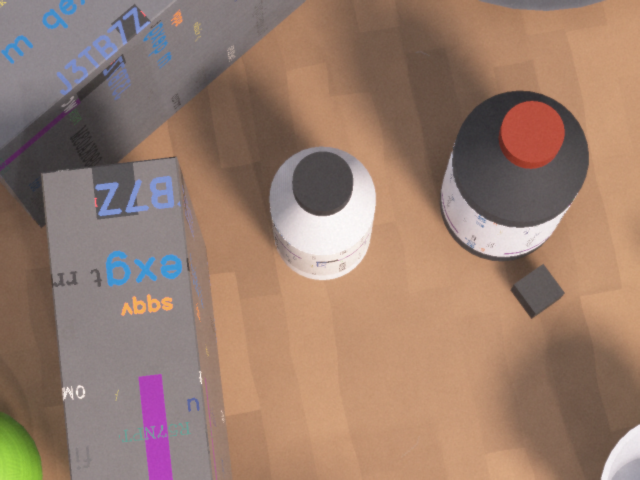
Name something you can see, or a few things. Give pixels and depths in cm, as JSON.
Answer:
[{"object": "cube", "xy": [537, 291], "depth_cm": 98.7}]

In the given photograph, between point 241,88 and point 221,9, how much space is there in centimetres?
10.3

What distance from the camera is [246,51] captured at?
3.385 ft

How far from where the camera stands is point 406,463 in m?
0.989

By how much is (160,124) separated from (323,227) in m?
0.158

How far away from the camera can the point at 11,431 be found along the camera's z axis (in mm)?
941

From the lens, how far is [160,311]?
2.579 ft

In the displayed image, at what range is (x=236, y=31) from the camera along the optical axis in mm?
985

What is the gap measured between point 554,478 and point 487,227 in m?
0.152

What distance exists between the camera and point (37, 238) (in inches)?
39.88

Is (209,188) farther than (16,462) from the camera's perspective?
Yes

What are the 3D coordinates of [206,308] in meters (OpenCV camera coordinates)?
(-0.057, 0.035, 0.918)

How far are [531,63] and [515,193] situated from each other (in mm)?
165

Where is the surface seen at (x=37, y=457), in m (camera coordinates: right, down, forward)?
(-0.148, 0.114, 0.950)

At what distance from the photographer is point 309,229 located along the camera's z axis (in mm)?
911

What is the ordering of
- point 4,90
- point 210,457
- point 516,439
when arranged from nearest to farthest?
point 210,457 → point 4,90 → point 516,439

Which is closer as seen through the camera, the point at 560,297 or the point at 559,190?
the point at 559,190

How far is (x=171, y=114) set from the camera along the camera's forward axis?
1.022 meters
